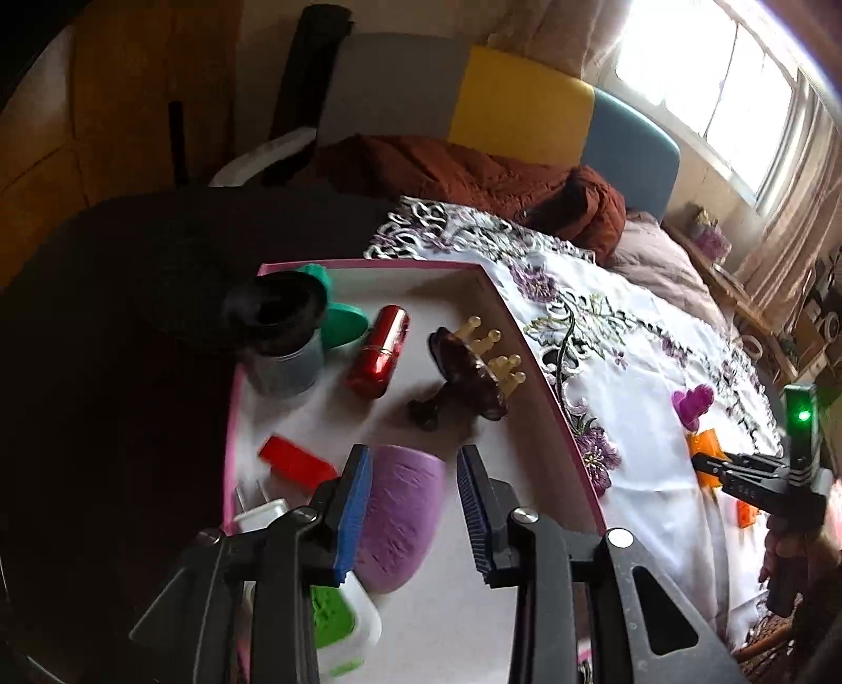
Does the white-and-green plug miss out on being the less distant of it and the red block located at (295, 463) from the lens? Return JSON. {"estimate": "no"}
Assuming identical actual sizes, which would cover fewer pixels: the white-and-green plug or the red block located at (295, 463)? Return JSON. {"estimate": "the red block"}
